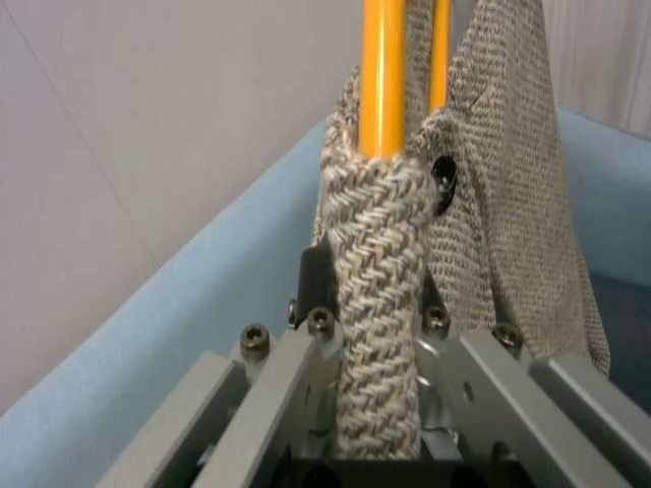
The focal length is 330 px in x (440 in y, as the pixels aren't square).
- Estimate the distance from the camera to pixel column 405, row 356.
- 10.0 cm
- Could you estimate how much farther pixel column 271, row 86 is from the camera than pixel column 140, row 333?
- 18.4 cm
- Work out how far pixel column 312, row 185 is from pixel column 405, row 356.
- 46.7 cm
- What's the depth to pixel column 31, row 279?
- 43.2 cm
- Where along the depth axis is pixel column 253, row 103, counting from the camera?
- 60.1 cm
- How far into the scene is pixel column 69, row 315, counting from the camera?
- 47.1 cm
